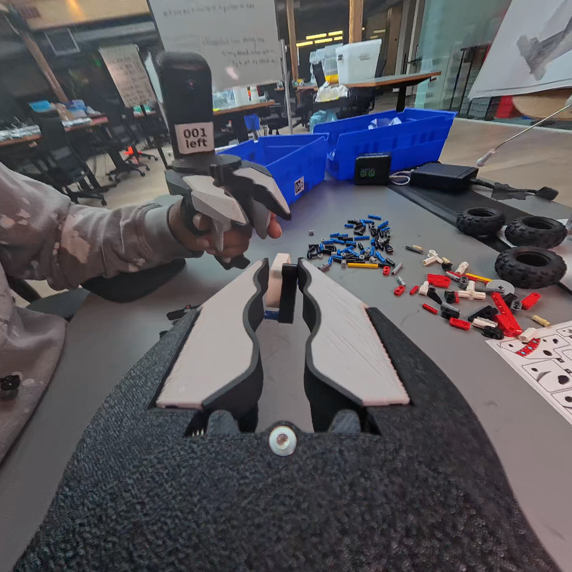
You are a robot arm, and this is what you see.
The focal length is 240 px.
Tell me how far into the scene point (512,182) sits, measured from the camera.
approximately 202.4 centimetres
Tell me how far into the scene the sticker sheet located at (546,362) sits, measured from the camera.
approximately 20.2 centimetres
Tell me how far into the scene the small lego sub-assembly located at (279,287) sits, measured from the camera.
approximately 13.6 centimetres
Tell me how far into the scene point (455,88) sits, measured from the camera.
approximately 431.2 centimetres
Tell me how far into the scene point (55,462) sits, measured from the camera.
approximately 19.5 centimetres
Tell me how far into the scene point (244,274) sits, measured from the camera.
approximately 11.7 centimetres
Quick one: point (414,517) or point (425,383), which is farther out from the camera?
point (425,383)
